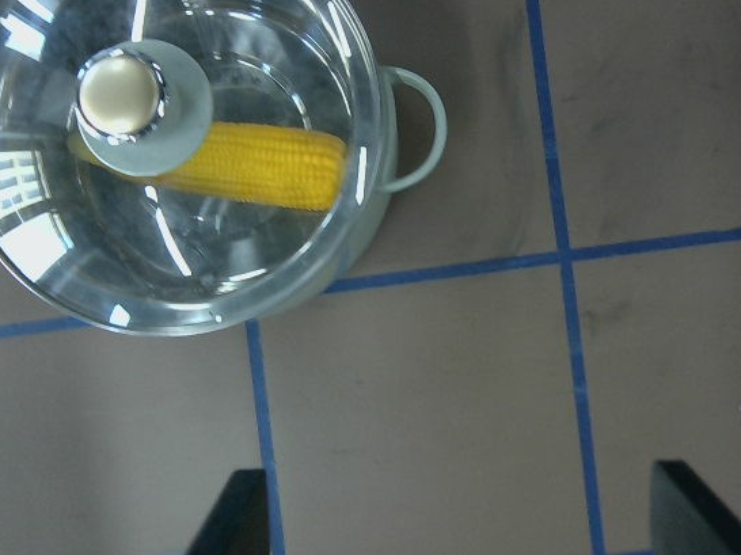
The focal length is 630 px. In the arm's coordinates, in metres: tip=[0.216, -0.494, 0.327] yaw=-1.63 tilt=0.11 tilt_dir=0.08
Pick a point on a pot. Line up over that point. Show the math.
Pot: at (174, 0)
Going straight down, the gripper lands at: (431, 326)
Gap right in the picture ≈ -0.166 m
Gap up in the picture ≈ 0.222 m
Picture right, in the arm's axes = (cos(yaw), sin(yaw)) = (cos(-1.63), sin(-1.63)) = (-0.059, -0.998)
Picture up, in the arm's axes = (-sin(yaw), cos(yaw)) = (0.998, -0.059)
Move = gap right * picture right + gap up * picture up = -0.166 * (-0.059, -0.998) + 0.222 * (0.998, -0.059) = (0.231, 0.153) m
Target = tip + move = (0.216, -0.494) + (0.231, 0.153) = (0.447, -0.341) m
Distance to move = sqrt(0.231^2 + 0.153^2) = 0.277 m
Lined up already (within 0.02 m)? 0.277 >= 0.02, so no
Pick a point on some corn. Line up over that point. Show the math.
Corn: at (246, 163)
Going straight down, the gripper lands at: (431, 326)
Gap right in the picture ≈ -0.115 m
Gap up in the picture ≈ 0.112 m
Picture right, in the arm's axes = (cos(yaw), sin(yaw)) = (cos(-1.63), sin(-1.63)) = (-0.059, -0.998)
Picture up, in the arm's axes = (-sin(yaw), cos(yaw)) = (0.998, -0.059)
Move = gap right * picture right + gap up * picture up = -0.115 * (-0.059, -0.998) + 0.112 * (0.998, -0.059) = (0.119, 0.108) m
Target = tip + move = (0.216, -0.494) + (0.119, 0.108) = (0.335, -0.386) m
Distance to move = sqrt(0.119^2 + 0.108^2) = 0.161 m
Lined up already (within 0.02 m)? 0.161 >= 0.02, so no
